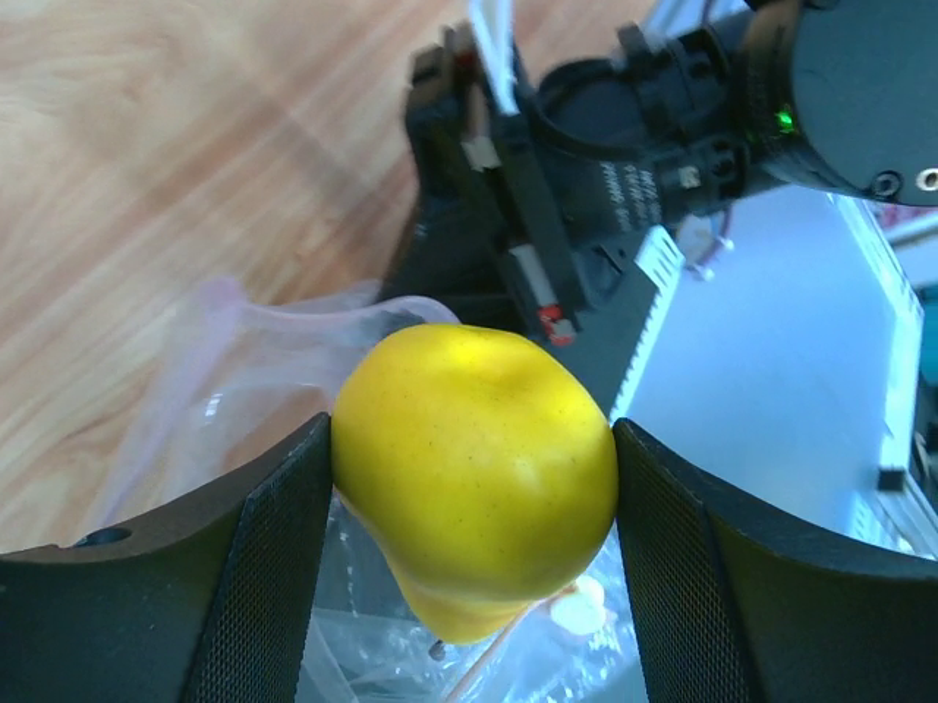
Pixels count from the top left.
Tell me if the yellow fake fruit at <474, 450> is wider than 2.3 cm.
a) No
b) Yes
b)
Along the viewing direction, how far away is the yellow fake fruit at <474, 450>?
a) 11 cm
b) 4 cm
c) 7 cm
a)
